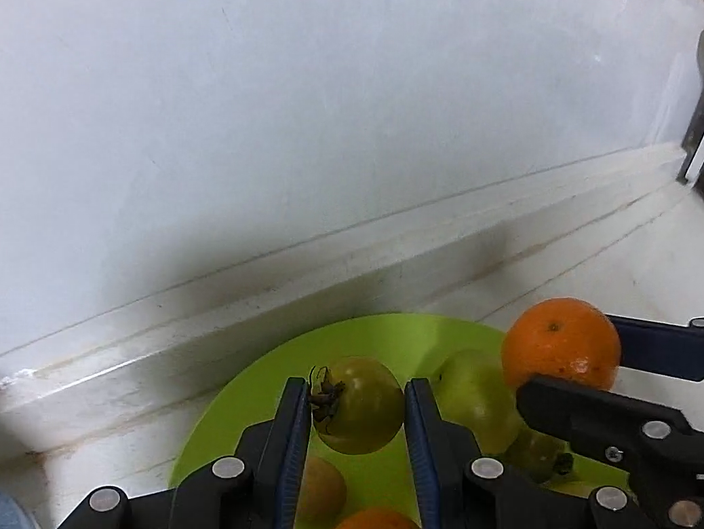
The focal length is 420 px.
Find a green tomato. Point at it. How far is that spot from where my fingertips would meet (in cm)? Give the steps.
Where the fingertips would meet: pixel (355, 392), depth ≈ 13.1 cm
Green tomato: pixel (360, 412), depth ≈ 11.0 cm
Ahead = object depth - fingertip depth = 11.0 - 13.1 = -2.1 cm
Right of the fingertips ≈ 0.1 cm
Down from the fingertips ≈ 0.0 cm
Distance = sqrt(ahead^2 + right^2 + down^2) = sqrt((-2.1)^2 + 0.1^2 + 0.0^2) = 2.1 cm
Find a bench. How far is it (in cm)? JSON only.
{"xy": [667, 265], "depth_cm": 30.6}
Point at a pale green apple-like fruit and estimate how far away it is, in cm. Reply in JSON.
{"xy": [479, 407], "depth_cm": 15.5}
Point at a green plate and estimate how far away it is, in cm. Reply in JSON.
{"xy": [253, 400], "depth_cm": 18.2}
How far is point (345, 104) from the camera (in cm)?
15.5
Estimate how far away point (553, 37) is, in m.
0.182
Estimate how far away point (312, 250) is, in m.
0.199
